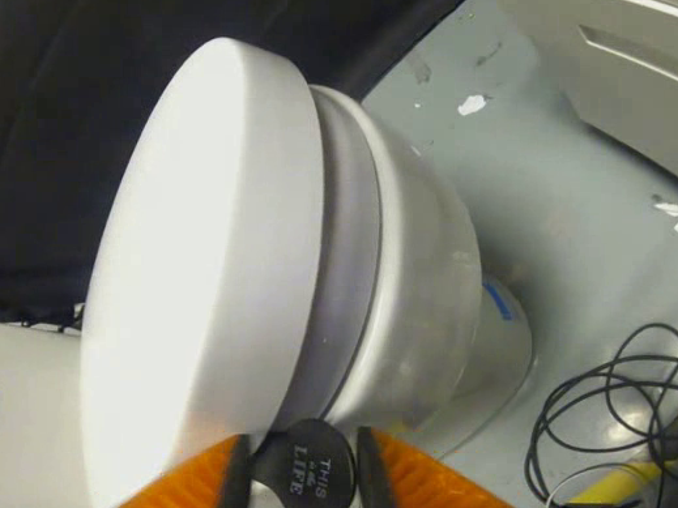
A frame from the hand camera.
Q1. I'm trying to figure out if the floor seen at (x=589, y=216) or pixel (x=464, y=176) is closer to the camera. Which?
A1. The floor seen at (x=589, y=216).

Q2. I'm trying to figure out if pixel (x=656, y=199) or pixel (x=565, y=491) is closer to the camera. Which?
A2. Pixel (x=565, y=491).

Q3. I'm trying to figure out if pixel (x=322, y=361) or pixel (x=538, y=338) is closer to the camera. Which?
A3. Pixel (x=322, y=361).

Q4. Pixel (x=601, y=128) — depth?
A4. 46.0 centimeters.

